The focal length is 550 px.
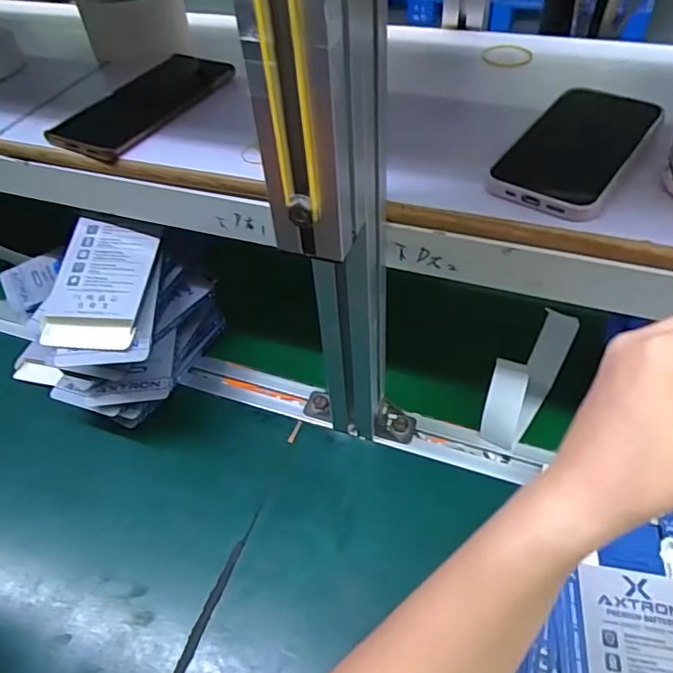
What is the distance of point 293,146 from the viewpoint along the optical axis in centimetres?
25.5

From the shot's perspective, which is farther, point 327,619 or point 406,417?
point 406,417

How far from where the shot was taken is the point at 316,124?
0.243 m

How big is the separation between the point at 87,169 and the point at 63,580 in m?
0.330

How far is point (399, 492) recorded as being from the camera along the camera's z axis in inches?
18.76

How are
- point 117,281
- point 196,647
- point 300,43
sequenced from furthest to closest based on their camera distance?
point 117,281 → point 196,647 → point 300,43

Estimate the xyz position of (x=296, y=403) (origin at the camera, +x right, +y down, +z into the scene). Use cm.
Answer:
(-4.0, 6.6, 54.5)

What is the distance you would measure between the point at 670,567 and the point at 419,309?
0.285 m

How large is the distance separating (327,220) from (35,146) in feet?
0.979

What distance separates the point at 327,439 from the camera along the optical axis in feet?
1.680

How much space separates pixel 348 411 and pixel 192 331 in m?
0.181

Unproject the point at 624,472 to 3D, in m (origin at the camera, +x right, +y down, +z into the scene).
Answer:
(0.125, 0.059, 0.238)

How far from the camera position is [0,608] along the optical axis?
1.455 feet

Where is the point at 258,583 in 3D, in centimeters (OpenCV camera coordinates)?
(-6.1, 19.5, 43.4)

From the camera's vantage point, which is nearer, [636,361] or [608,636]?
[636,361]

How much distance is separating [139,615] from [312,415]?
0.216m

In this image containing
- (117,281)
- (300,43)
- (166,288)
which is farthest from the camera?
(166,288)

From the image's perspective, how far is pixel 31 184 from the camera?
469 mm

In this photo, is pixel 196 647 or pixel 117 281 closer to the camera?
pixel 196 647

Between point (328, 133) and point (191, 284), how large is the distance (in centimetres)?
32.2

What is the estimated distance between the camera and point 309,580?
43.4 cm

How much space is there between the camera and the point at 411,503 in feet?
1.531

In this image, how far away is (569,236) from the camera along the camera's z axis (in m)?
0.334
